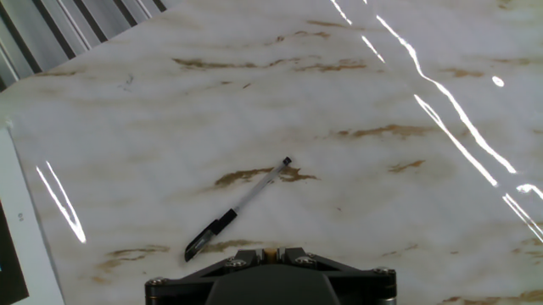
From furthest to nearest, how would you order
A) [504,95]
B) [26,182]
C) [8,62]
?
1. [504,95]
2. [8,62]
3. [26,182]

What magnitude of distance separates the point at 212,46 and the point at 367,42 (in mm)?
193

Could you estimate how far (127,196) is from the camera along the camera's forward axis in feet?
1.292

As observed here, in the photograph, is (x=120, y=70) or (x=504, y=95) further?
(x=504, y=95)

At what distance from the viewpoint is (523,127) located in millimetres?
464

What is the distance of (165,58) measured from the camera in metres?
0.449

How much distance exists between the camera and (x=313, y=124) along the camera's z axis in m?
0.439

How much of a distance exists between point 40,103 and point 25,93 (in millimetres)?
21

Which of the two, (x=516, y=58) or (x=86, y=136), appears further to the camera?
(x=516, y=58)

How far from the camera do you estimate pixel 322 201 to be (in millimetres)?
412

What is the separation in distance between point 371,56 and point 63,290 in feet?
1.380

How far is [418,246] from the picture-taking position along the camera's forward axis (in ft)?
1.333

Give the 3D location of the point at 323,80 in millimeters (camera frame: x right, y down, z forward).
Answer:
(59, -94, 459)

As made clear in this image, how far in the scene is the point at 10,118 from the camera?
0.408 meters

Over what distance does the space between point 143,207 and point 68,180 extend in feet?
0.268

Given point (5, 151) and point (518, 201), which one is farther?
point (518, 201)

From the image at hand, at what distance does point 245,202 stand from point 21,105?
0.864ft

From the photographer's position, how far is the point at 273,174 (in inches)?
16.41

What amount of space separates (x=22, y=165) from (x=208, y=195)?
191 mm

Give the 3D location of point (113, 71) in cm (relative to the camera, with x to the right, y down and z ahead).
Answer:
(-18.3, -9.8, 43.7)

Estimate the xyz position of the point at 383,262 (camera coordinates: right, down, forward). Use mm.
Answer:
(112, 108, 398)

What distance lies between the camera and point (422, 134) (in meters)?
0.449

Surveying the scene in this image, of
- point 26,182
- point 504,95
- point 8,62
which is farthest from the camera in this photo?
point 504,95
